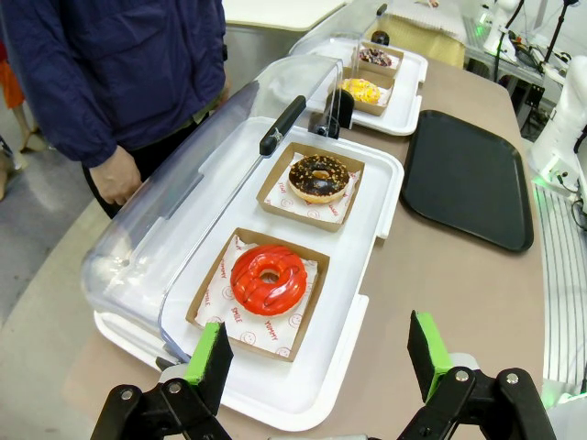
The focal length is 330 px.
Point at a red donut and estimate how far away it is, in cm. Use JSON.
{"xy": [266, 298], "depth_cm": 36.7}
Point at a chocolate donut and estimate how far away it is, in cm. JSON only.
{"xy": [318, 178], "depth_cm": 50.4}
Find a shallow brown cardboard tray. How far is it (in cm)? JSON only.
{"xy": [248, 236], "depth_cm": 43.2}
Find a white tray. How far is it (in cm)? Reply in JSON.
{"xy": [290, 396], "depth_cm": 33.1}
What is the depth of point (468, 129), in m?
0.68
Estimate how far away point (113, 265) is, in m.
0.24
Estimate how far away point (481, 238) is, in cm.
48.5
